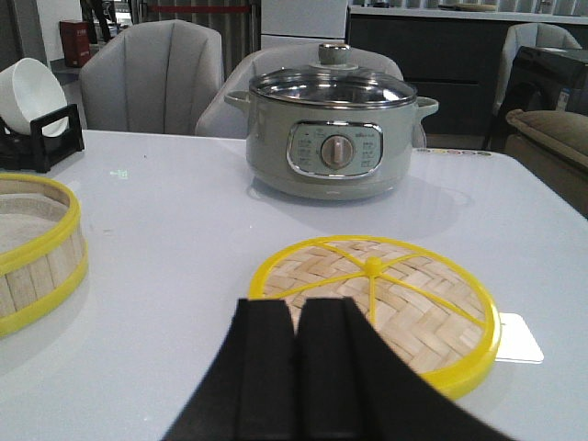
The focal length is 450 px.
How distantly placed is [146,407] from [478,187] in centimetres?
57.5

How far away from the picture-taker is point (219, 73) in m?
1.37

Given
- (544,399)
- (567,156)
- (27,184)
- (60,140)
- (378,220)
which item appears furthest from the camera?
(567,156)

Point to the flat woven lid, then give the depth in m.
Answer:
(396, 298), 0.375 m

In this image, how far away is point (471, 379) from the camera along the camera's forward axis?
1.073 feet

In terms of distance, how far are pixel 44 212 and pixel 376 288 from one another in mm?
359

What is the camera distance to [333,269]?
41.0 centimetres

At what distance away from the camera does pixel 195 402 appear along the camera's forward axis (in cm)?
7.6

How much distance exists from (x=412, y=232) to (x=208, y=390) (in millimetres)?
507

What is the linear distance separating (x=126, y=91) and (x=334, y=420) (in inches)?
62.24

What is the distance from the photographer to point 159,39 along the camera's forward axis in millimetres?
1473

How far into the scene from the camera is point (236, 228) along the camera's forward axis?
550 mm

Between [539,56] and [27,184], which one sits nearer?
[27,184]

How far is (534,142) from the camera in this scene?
1469 millimetres

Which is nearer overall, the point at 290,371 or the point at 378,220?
the point at 290,371

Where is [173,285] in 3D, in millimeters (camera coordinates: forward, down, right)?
(439, 73, -114)

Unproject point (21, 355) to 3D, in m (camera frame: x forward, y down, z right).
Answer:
(0.349, 0.111, -0.206)

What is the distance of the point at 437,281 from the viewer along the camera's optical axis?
1.339 feet
